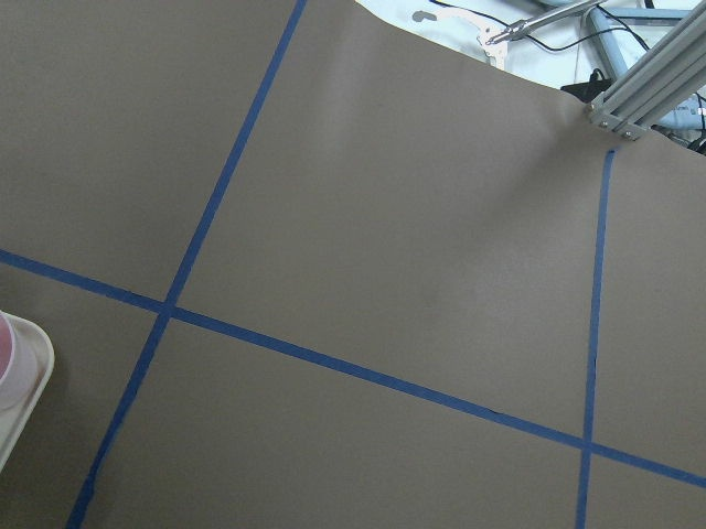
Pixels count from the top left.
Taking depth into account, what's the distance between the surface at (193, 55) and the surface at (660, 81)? 19.0 inches
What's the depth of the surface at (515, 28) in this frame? 29.4 inches
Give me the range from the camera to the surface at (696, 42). 19.1 inches
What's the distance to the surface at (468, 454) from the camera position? 17.7 inches
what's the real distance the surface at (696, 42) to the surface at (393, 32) 12.1 inches
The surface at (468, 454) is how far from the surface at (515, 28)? 24.0 inches
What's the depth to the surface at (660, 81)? 21.0 inches
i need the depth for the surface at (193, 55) 20.5 inches
